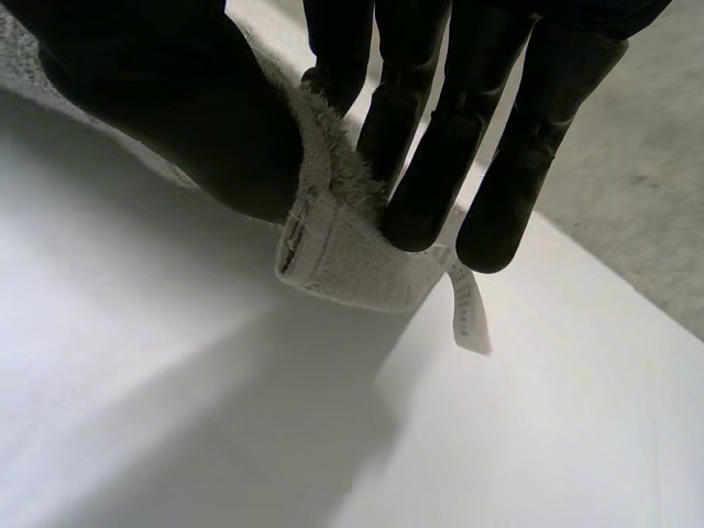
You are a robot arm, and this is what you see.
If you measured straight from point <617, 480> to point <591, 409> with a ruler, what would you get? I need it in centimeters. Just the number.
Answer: 5.5
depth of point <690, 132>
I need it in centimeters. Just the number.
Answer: 49.2
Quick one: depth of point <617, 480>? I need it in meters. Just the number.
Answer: 0.319
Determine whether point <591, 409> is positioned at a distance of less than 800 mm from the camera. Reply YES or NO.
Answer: YES
